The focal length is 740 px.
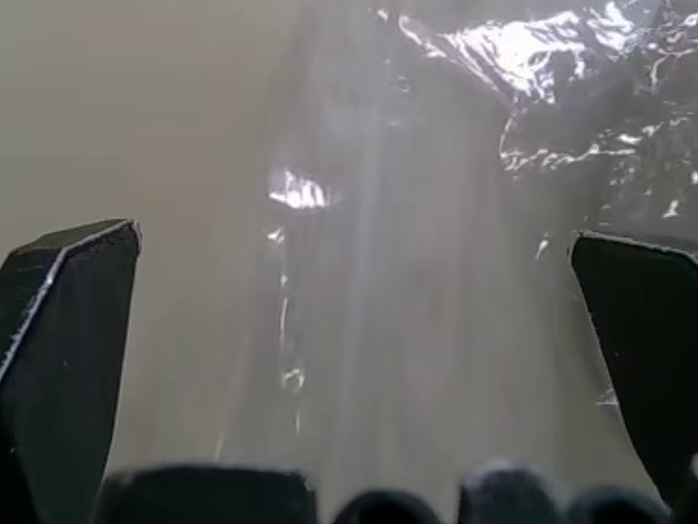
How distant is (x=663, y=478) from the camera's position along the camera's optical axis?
3.22 inches

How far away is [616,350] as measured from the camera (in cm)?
9.2

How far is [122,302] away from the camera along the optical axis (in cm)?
9.2

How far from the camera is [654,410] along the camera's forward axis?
0.085m

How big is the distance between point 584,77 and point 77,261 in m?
0.116

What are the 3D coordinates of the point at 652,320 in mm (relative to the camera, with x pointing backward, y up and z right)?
(-83, -6, 34)

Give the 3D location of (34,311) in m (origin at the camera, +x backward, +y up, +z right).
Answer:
(-0.066, -0.005, -0.029)

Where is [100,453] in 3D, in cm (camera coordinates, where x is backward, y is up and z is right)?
(-7.9, -2.1, -2.7)

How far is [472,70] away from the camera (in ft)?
0.496

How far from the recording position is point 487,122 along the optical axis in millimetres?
148

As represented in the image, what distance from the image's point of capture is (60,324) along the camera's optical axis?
0.231 ft

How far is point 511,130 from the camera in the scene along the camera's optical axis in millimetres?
149

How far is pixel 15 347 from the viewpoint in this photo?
6.2cm
